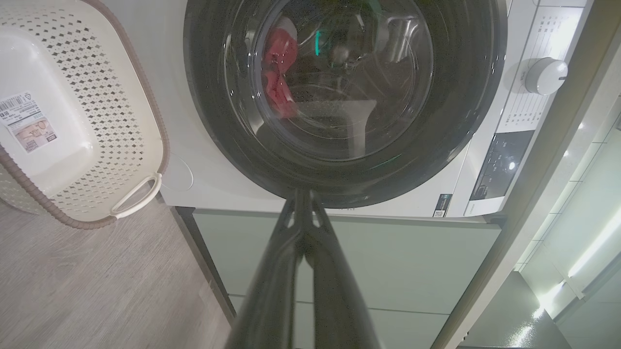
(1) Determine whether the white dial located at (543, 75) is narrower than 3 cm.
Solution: No.
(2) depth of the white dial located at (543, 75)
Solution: Looks like 355 mm.
